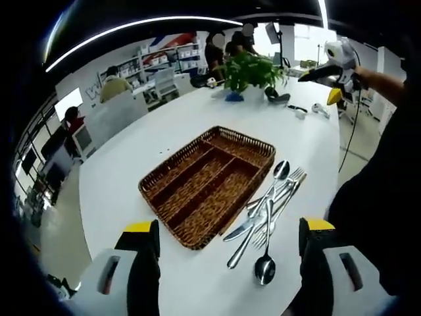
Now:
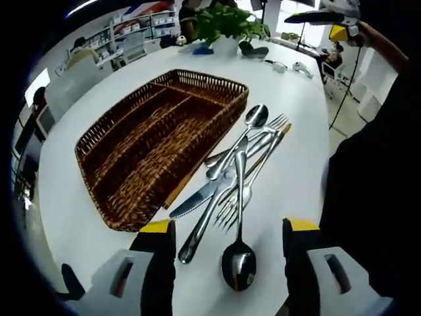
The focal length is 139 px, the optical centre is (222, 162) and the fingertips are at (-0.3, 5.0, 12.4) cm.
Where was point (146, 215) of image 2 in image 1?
[208, 239]
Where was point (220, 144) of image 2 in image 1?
[256, 193]
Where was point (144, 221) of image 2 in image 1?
[206, 243]
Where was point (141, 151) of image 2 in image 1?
[201, 197]
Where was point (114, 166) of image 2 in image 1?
[184, 207]
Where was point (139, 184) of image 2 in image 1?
[201, 219]
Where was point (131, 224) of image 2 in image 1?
[199, 245]
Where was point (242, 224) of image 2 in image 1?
[269, 244]
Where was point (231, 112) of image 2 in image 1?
[264, 170]
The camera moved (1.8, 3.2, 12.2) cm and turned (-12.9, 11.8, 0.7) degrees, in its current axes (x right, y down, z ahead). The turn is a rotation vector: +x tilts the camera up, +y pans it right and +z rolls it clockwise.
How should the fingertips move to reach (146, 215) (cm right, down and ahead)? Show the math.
In image 1: (208, 239)
Lens distortion: too large to triangulate
Estimated depth: about 15.5 cm
Right of the camera: about -10.2 cm
Down from the camera: about 7.1 cm
From the fingertips = (right, down, depth) - fingertips = (-10.2, 7.1, 15.5) - (-0.3, 5.0, 12.4) = (-9.9, 2.1, 3.1) cm
Between the fingers? no
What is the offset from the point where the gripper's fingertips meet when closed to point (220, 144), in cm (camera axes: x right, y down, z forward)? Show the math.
In image 1: (256, 193)
Lens distortion: too large to triangulate
Estimated depth: about 24.3 cm
Right of the camera = (x - centre x) * depth / focal length = (220 - 222) * 24.3 / 139 = -0.3 cm
Down from the camera = (y - centre y) * depth / focal length = (144 - 162) * 24.3 / 139 = -3.1 cm
From the fingertips = (right, down, depth) - fingertips = (-0.3, -3.1, 24.3) - (-0.3, 5.0, 12.4) = (0.0, -8.1, 11.9) cm
Between the fingers? no
